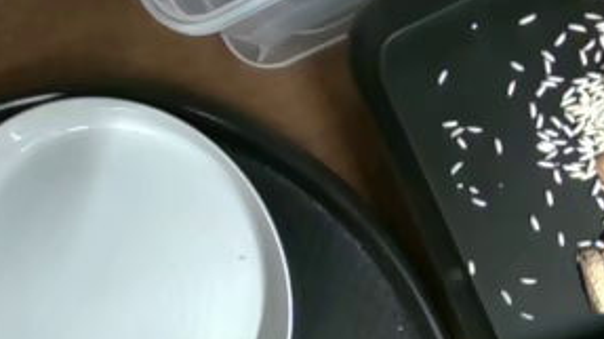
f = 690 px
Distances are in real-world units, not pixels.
Q: How far would I have to move to get from the spot at <114, 167> to the spot at <367, 121> in a straight line? Roughly is fine.
A: approximately 5 inches
Q: What's the distance from my viewpoint to the spot at <232, 114>? Roughly is fine.
A: approximately 12 inches
Q: Between the spot at <579, 226> and the spot at <451, 11>, what's the distance? Roughly is fine.
A: approximately 4 inches
Q: depth from camera for the spot at <367, 121>
Roughly is fine.
A: approximately 12 inches
Q: i need the depth for the spot at <114, 167>
Roughly is fine.
A: approximately 13 inches
Q: what is distance of the spot at <579, 226> to the camera
Roughly is fine.
A: approximately 11 inches
